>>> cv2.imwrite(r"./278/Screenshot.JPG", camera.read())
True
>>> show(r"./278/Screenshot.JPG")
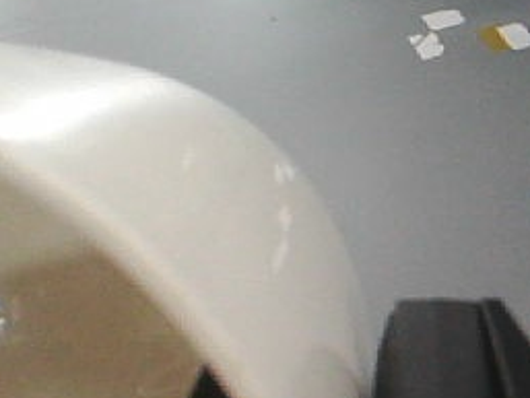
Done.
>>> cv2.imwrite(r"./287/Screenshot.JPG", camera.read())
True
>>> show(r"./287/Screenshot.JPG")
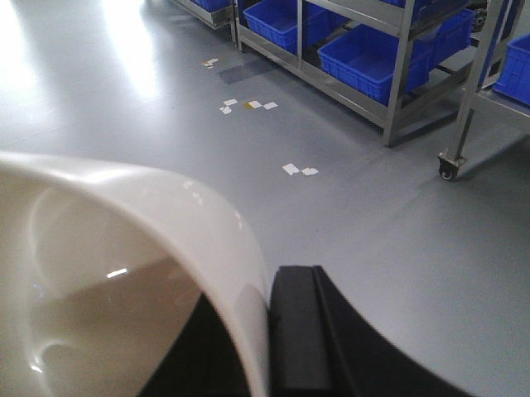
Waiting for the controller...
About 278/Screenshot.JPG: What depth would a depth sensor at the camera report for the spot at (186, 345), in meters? 0.169 m
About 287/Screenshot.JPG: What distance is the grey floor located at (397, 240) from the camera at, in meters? 1.353 m
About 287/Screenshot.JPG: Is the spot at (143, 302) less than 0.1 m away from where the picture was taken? No
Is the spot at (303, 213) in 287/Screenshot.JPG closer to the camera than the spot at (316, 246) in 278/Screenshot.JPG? No
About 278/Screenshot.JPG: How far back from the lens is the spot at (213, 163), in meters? 0.114 m
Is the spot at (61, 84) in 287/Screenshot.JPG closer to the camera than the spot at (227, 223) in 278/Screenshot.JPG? No
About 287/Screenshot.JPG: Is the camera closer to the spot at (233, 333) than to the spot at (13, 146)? Yes
